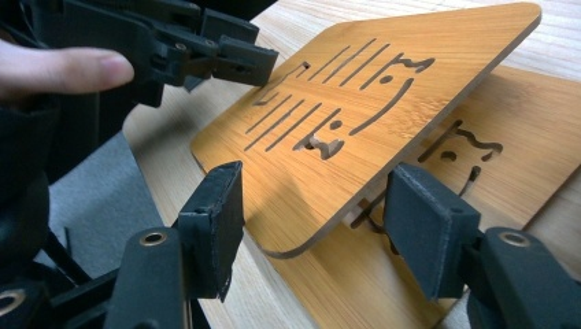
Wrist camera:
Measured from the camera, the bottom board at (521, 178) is 4 inches away.
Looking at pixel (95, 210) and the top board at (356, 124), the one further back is pixel (95, 210).
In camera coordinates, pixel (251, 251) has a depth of 6 inches.
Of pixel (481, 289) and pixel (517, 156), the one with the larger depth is pixel (517, 156).
